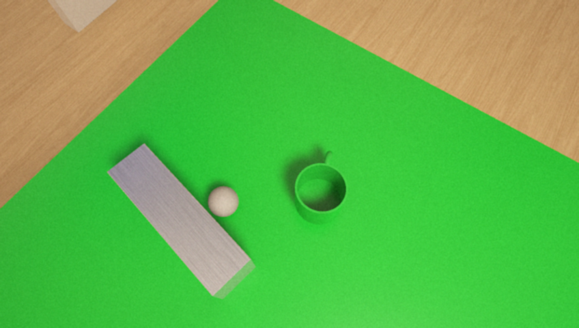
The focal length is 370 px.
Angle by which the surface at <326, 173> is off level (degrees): 90
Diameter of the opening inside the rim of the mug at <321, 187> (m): 0.065
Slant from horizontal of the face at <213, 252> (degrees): 0
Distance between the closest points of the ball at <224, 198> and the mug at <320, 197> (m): 0.080
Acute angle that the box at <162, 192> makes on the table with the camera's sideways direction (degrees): 45
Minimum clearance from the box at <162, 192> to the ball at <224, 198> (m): 0.006
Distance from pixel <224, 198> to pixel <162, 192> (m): 0.082
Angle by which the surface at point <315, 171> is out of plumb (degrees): 0
